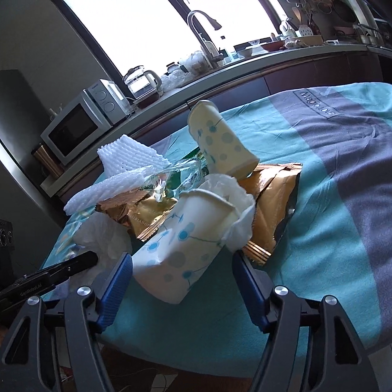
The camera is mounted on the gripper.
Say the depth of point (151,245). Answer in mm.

127

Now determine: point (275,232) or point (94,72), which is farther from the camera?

point (94,72)

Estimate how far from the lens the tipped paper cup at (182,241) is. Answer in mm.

110

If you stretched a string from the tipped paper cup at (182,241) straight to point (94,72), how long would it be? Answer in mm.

1302

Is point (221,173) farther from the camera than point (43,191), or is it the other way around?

point (43,191)

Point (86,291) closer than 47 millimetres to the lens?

No.

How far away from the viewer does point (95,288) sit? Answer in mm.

73

